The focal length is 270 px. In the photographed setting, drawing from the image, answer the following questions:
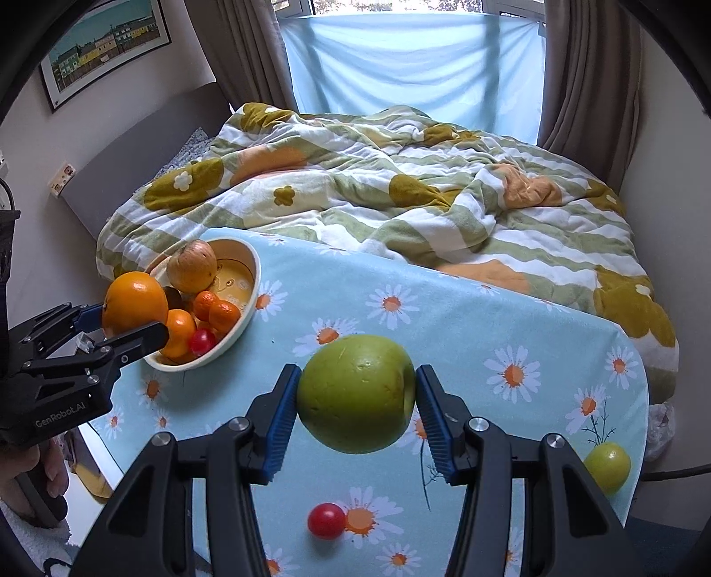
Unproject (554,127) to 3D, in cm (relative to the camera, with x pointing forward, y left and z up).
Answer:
(76.5, -87.1, 77.2)

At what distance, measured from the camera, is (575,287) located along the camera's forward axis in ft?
1.304

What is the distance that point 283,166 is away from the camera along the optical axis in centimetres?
80.0

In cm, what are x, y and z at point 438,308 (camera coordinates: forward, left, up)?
(27.9, -8.7, -0.5)

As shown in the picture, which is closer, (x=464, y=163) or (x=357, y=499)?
(x=357, y=499)

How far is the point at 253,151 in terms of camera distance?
30.20 inches

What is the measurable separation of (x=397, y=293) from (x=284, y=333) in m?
0.130

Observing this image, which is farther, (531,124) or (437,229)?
(531,124)

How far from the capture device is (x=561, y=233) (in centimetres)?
55.3

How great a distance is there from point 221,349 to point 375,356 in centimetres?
20.8

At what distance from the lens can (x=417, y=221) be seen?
506 millimetres

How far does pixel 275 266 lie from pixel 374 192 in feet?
1.391

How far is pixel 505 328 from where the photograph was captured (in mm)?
253

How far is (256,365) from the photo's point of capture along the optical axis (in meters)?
0.270

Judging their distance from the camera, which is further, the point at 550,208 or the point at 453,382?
the point at 550,208

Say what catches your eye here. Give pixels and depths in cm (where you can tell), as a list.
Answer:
- green apple (356, 393): 9.1 cm
- light blue daisy cloth (445, 320): 27.0 cm
- bowl (249, 284)
- red tomato (327, 519): 15.9 cm
- flowered quilt (378, 178): 66.5 cm

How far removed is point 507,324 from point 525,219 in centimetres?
51.5

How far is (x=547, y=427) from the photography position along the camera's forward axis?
189 millimetres
